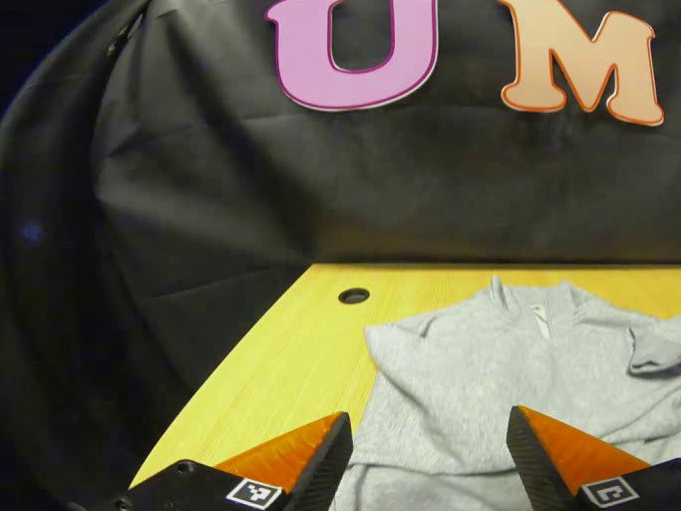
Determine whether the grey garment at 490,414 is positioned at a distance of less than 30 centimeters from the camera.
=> yes
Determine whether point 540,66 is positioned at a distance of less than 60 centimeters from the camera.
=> yes
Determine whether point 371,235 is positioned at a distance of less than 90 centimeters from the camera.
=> yes
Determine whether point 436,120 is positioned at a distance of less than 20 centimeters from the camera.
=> no
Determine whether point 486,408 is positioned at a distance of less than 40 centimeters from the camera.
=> yes
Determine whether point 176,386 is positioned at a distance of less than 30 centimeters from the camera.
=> no
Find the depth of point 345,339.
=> around 42.3 centimeters
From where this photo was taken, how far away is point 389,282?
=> around 56.4 centimeters
